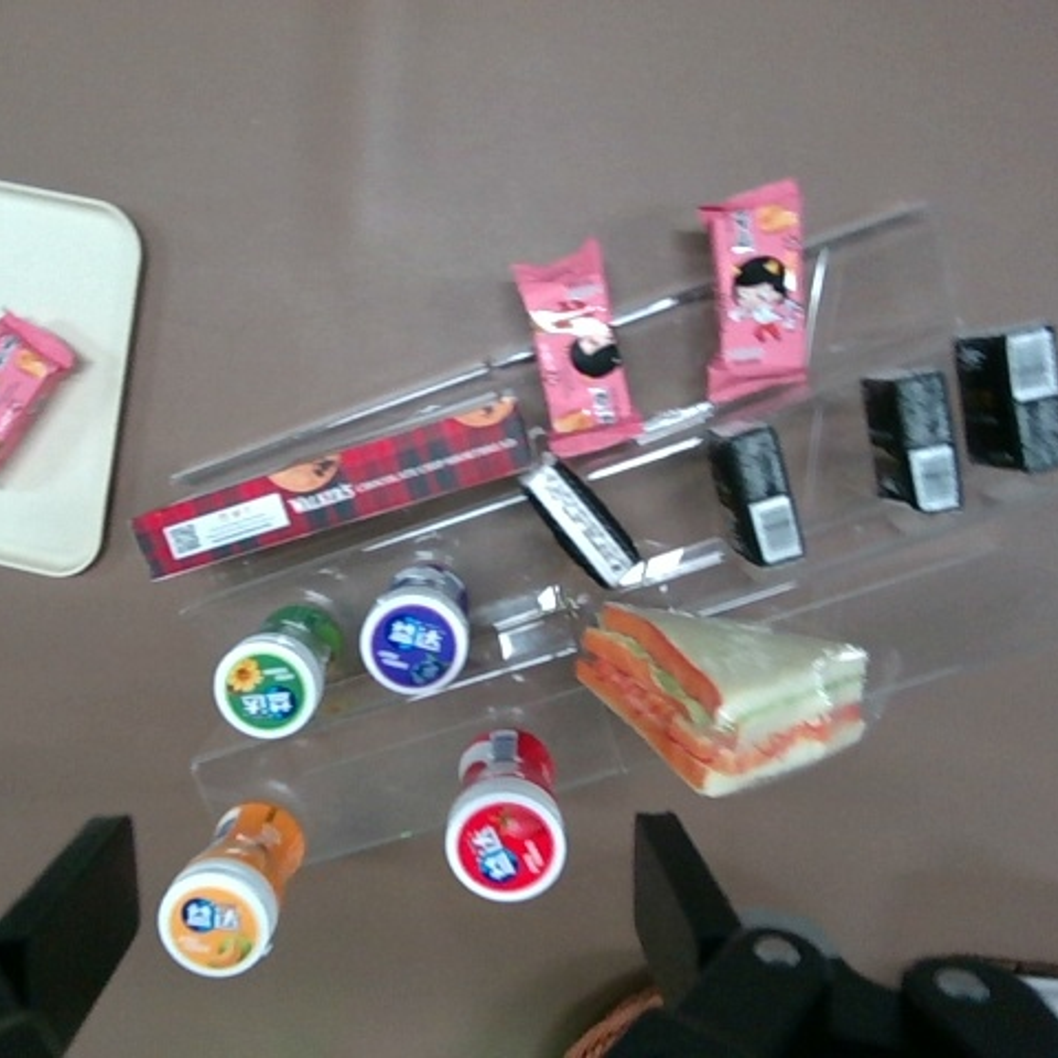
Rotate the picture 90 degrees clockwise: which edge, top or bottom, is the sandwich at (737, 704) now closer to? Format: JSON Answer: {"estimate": "bottom"}
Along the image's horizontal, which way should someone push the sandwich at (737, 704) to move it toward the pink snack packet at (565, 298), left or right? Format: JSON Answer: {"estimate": "left"}
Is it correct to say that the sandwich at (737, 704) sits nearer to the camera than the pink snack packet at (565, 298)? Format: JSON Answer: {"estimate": "yes"}
